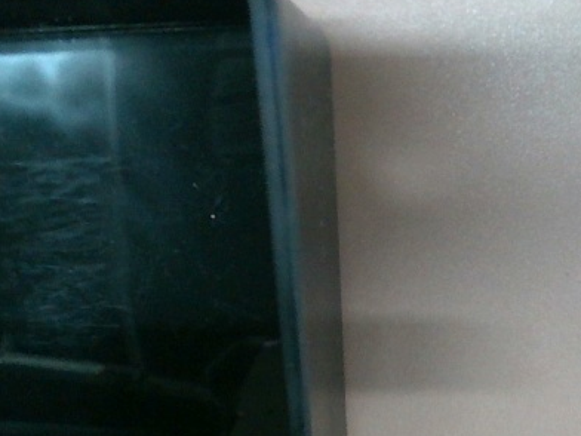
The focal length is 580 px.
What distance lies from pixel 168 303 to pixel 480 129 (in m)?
0.134

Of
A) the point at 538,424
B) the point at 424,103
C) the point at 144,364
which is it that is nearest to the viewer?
the point at 424,103

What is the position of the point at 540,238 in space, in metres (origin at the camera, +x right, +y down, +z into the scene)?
(0.086, 0.007, 0.190)

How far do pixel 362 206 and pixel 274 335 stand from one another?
0.063 m

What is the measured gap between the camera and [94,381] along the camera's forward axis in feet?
0.801

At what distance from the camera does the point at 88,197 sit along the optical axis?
8.85 inches

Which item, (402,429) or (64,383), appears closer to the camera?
(402,429)

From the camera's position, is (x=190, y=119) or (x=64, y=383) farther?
(x=64, y=383)

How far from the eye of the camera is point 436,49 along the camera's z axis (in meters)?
0.183

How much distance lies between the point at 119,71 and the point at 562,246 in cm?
16.5

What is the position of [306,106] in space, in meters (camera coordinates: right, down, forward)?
(0.003, -0.023, 0.120)

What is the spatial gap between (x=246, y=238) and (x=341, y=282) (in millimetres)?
39

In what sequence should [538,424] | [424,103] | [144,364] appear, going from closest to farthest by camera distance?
[424,103] < [538,424] < [144,364]

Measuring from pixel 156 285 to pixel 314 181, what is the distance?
114mm

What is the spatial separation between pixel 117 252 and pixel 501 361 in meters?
0.152

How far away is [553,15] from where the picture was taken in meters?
0.173

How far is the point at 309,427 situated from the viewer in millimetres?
117

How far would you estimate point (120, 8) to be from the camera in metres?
0.168

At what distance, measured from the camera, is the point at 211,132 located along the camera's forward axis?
0.686ft

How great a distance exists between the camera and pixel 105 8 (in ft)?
0.547

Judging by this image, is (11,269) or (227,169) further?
(11,269)

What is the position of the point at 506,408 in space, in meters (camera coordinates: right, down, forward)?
(0.083, 0.074, 0.209)

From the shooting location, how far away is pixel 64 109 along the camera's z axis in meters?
0.218
